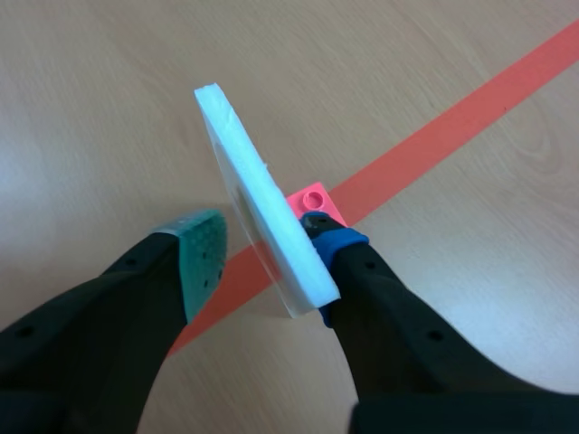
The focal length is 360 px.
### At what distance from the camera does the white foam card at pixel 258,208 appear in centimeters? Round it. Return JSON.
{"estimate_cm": 8}

